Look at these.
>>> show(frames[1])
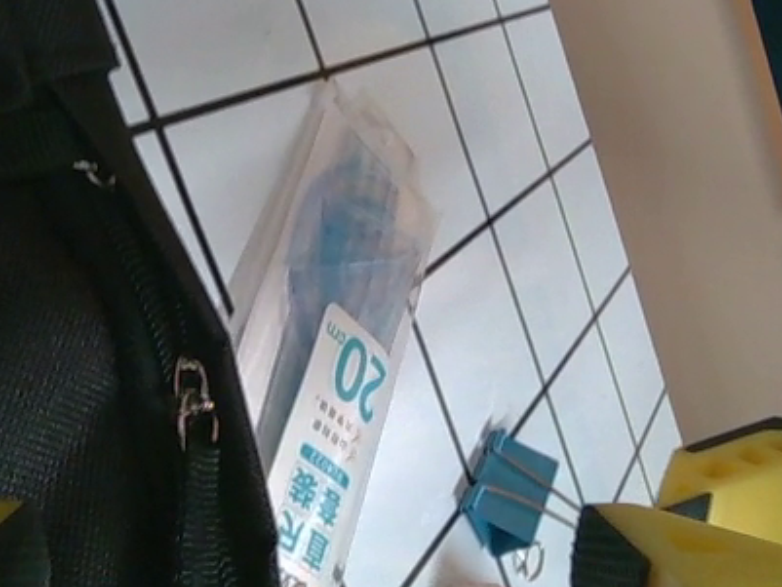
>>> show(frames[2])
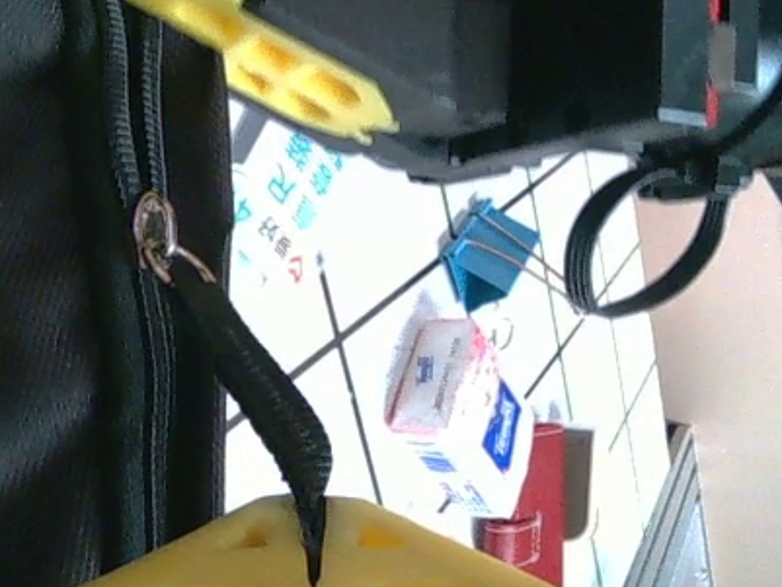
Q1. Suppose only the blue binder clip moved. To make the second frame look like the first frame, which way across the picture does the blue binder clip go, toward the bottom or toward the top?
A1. toward the bottom

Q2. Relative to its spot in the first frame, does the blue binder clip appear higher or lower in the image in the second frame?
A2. higher

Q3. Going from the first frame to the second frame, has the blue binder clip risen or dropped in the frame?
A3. risen

